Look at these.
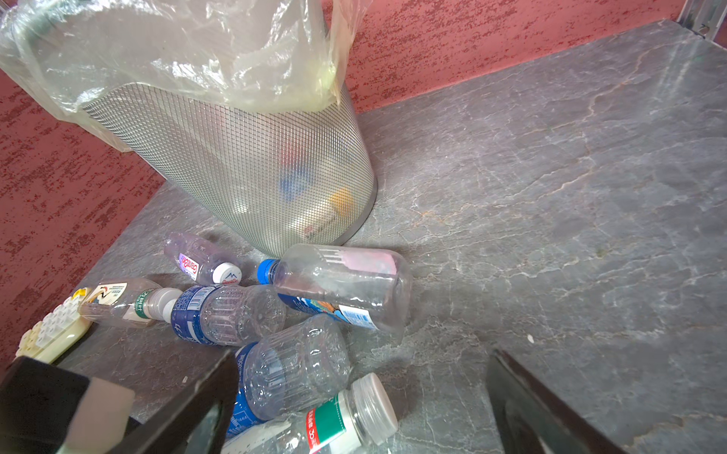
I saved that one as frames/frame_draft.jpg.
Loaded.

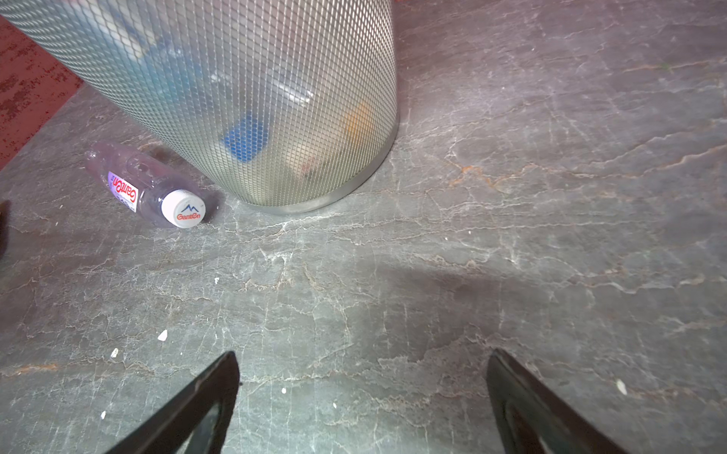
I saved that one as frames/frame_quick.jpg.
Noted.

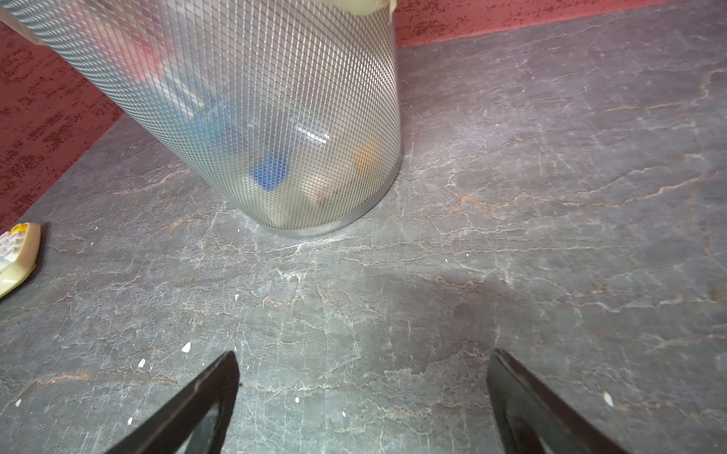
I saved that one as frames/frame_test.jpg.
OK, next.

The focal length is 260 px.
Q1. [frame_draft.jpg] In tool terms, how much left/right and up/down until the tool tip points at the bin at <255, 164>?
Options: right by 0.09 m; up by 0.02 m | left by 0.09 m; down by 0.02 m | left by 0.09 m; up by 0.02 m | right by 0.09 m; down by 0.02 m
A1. left by 0.09 m; up by 0.02 m

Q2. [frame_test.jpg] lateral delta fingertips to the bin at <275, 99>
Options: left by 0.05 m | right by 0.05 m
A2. left by 0.05 m

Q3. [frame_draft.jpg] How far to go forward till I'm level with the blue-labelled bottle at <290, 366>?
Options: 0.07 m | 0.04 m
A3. 0.07 m

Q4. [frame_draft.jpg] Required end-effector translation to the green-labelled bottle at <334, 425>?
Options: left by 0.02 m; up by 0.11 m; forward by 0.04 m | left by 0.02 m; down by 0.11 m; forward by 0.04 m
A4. left by 0.02 m; down by 0.11 m; forward by 0.04 m

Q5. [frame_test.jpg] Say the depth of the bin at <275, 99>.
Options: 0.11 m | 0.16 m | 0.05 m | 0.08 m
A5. 0.16 m

